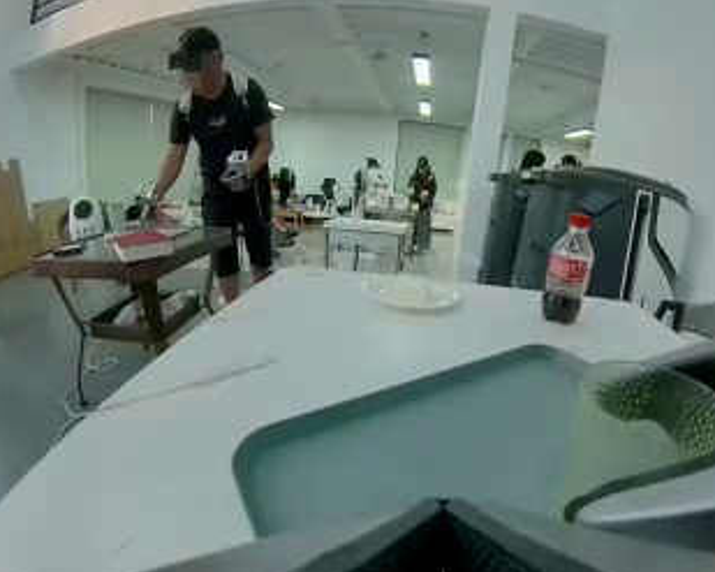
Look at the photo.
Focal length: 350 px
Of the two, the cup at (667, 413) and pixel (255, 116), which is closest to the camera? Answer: the cup at (667, 413)
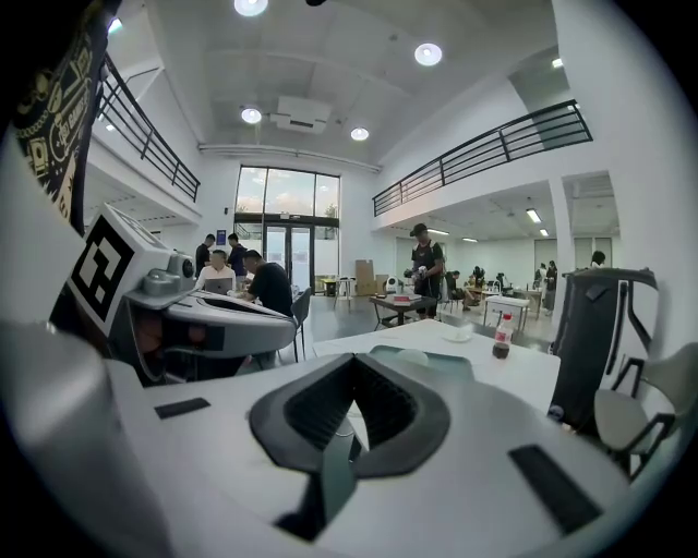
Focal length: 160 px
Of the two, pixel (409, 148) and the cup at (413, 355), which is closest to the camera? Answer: the cup at (413, 355)
